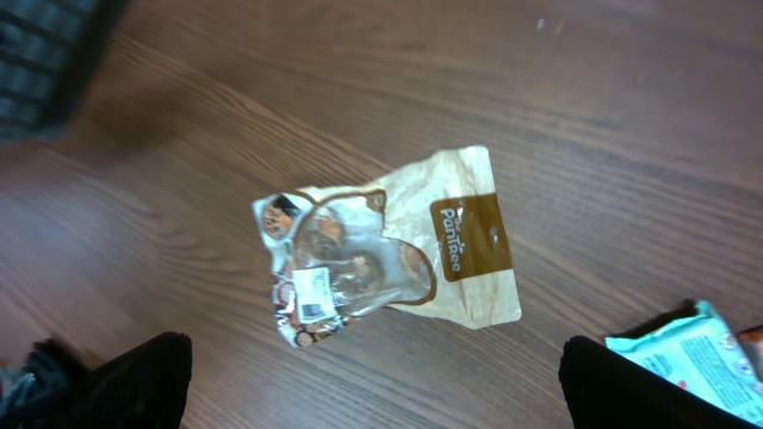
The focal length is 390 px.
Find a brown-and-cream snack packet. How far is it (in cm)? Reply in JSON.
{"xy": [394, 242], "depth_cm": 34.5}
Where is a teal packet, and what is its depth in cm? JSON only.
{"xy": [689, 352], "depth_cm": 28.0}
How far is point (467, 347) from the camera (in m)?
0.34
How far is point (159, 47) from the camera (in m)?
0.45
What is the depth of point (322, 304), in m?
0.34
